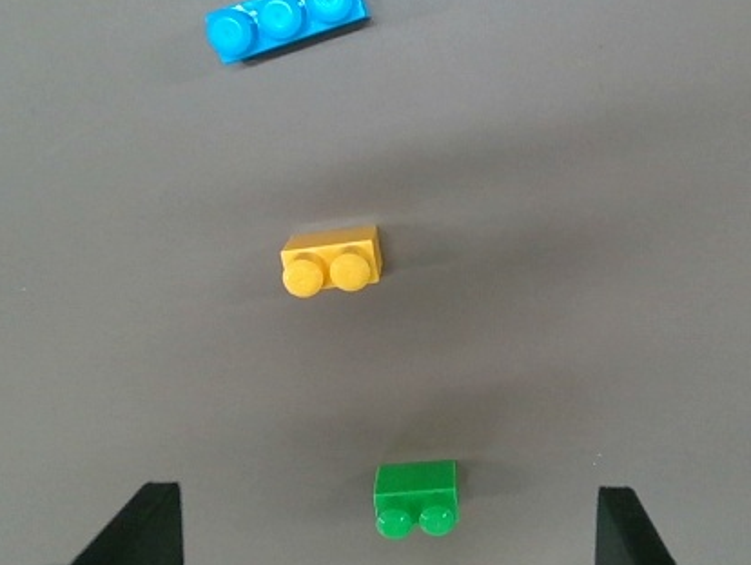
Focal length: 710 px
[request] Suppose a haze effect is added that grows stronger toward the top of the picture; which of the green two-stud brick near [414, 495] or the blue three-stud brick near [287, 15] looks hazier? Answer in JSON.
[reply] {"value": "the blue three-stud brick"}
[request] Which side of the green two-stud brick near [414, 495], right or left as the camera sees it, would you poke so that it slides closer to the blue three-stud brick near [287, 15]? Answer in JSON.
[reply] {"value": "right"}
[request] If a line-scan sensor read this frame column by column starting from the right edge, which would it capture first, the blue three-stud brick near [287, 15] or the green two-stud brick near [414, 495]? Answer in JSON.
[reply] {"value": "the green two-stud brick"}
